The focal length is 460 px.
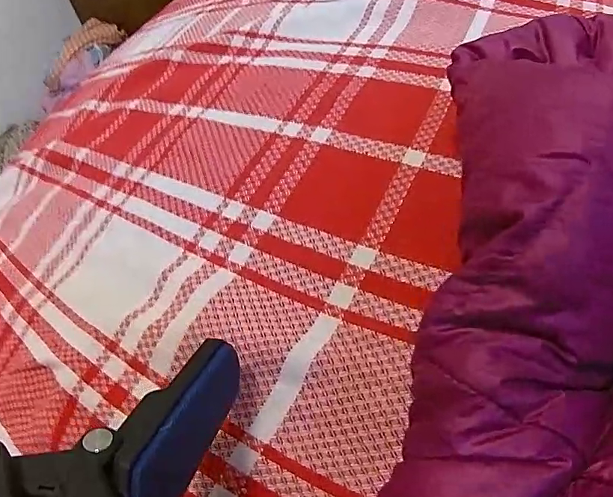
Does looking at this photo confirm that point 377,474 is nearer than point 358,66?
Yes

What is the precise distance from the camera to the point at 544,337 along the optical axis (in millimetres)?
81

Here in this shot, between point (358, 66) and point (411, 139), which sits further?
point (358, 66)

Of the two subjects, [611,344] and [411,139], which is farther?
[411,139]

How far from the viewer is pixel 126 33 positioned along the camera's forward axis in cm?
143.0

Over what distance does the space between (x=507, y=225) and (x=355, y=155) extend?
0.244ft

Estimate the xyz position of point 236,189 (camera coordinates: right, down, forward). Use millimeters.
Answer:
(-26, -21, 165)

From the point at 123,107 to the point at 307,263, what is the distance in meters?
0.17

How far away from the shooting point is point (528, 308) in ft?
0.27

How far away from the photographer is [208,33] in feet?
0.87

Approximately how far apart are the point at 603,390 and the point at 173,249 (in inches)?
5.41

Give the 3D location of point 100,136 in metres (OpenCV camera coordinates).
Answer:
(-0.115, -0.056, 0.229)

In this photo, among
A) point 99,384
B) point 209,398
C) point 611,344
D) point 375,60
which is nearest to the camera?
point 611,344

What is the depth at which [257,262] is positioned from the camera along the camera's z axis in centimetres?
14.3

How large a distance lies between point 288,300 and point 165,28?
0.910ft

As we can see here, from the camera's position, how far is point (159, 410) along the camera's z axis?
0.09m

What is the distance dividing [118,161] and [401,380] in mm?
165

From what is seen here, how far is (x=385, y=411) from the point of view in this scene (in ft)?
0.35

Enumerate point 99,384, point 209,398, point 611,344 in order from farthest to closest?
point 99,384 → point 209,398 → point 611,344

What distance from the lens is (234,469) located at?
11.0 centimetres

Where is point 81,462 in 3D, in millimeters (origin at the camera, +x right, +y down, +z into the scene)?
(-44, 39, 71)

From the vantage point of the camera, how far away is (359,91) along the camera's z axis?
17.7 centimetres

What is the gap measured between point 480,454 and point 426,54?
0.16 meters
